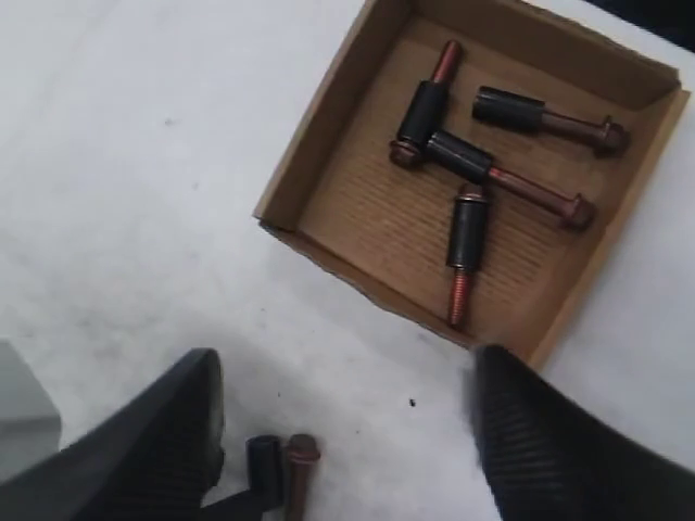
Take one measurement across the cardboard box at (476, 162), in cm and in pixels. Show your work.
Real size: about 16.0 cm
Endpoints: (320, 83), (619, 234)
Size in the image = sqrt((619 - 320)^2 + (234 - 83)^2) = 335 px
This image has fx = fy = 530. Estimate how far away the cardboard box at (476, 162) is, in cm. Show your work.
Depth = focal length * real size / size in the image = 530 * 16.0 / 335 = 25.3 cm
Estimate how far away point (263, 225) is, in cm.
27.5
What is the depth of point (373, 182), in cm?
30.5
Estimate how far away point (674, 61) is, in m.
0.288
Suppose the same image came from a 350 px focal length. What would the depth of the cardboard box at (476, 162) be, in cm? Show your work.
Depth = focal length * real size / size in the image = 350 * 16.0 / 335 = 16.7 cm
